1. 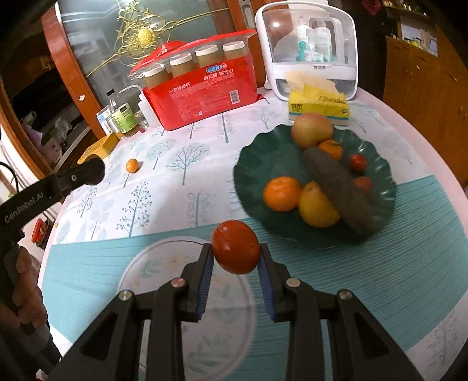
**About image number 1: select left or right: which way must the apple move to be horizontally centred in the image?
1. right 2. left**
2

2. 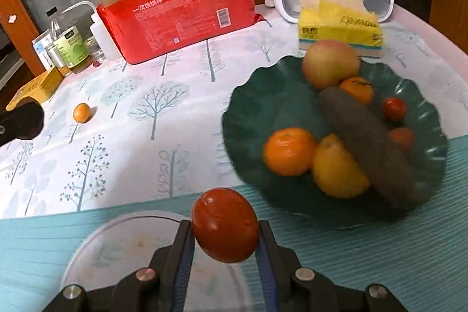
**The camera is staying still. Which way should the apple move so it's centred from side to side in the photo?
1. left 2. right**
1

